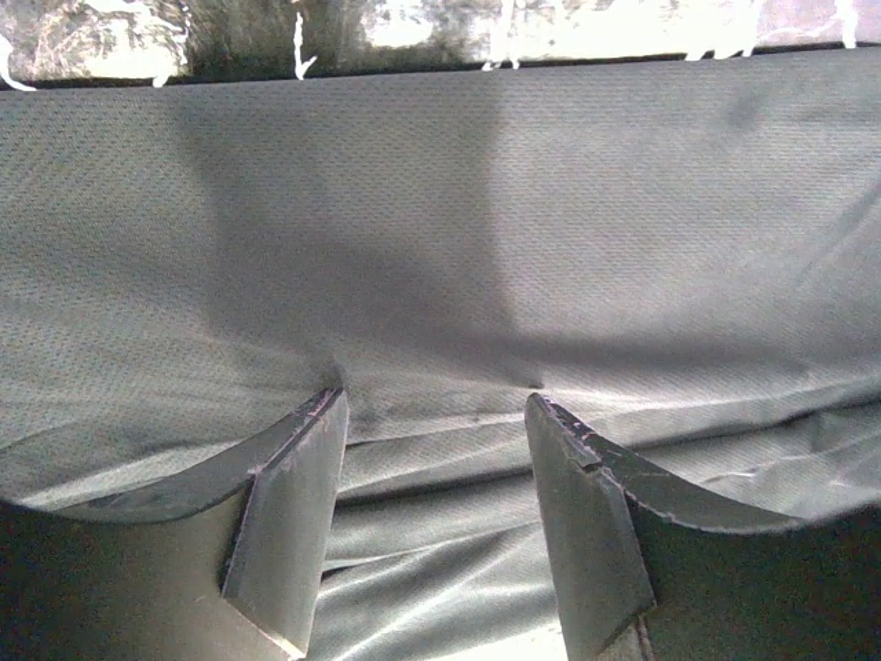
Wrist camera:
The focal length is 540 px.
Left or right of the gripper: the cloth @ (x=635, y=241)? right
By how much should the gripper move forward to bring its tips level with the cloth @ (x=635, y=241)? 37 mm
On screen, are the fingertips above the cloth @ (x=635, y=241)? no
